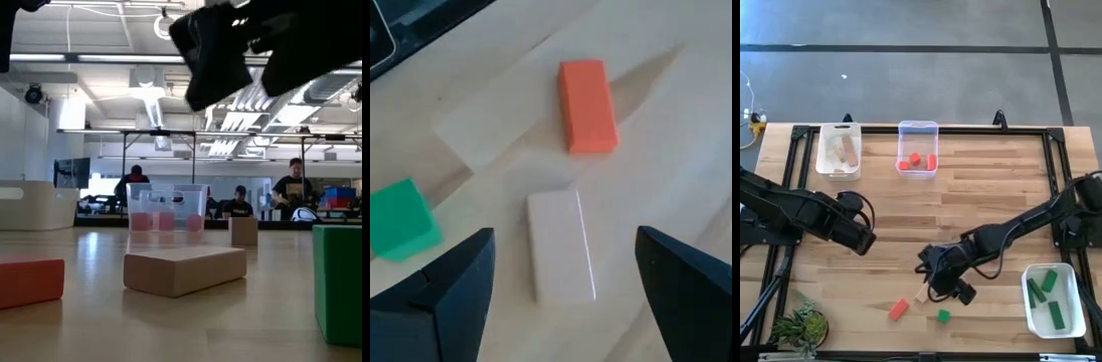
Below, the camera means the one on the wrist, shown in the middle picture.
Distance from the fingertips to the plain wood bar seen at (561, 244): 7.1cm.
